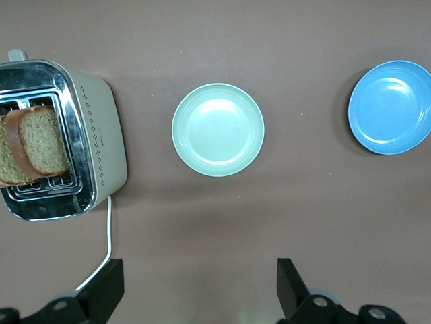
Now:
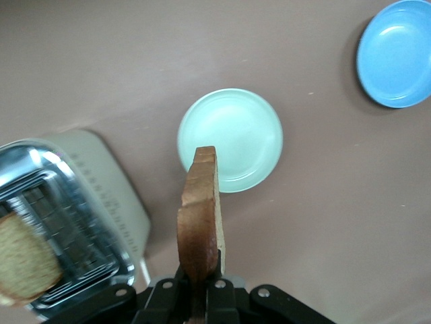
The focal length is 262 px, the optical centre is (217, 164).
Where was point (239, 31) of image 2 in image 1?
[255, 41]
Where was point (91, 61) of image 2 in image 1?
[127, 26]
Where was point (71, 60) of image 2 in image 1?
[111, 21]
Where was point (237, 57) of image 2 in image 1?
[247, 62]
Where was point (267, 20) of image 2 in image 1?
[282, 40]
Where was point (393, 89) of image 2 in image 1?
[376, 135]
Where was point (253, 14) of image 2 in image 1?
[272, 31]
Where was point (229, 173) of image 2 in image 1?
[209, 157]
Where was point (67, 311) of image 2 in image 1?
on the gripper
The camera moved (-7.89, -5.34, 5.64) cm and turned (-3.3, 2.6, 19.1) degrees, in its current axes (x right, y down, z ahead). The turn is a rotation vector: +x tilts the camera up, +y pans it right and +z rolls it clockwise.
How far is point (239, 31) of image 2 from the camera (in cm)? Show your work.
Same point in image 1: (255, 41)
Lens distortion: small
Without the rotation = (255, 41) rotated by (3.3, -2.6, -19.1) degrees = (198, 19)
Disparity in x = 198 - 239 = -41 px
Pixels from centre = 198 - 217 = -19 px
Depth = (focal length * move right - pixels from centre * move ahead) / disparity = (262 * (-7.89) - (-19) * 5.64) / (-41) = (-2067.18 - (-107.16)) / (-41) = -1960.02 / (-41) = 47.8 cm
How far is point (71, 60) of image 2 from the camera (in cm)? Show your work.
Same point in image 1: (111, 21)
Lens distortion: small
Without the rotation = (111, 21) rotated by (3.3, -2.6, -19.1) degrees = (47, 45)
Disparity in x = 47 - 71 = -24 px
Pixels from centre = 47 - 217 = -170 px
Depth = (focal length * move right - pixels from centre * move ahead) / disparity = (262 * (-7.89) - (-170) * 5.64) / (-24) = (-2067.18 - (-958.8)) / (-24) = -1108.38 / (-24) = 46.2 cm
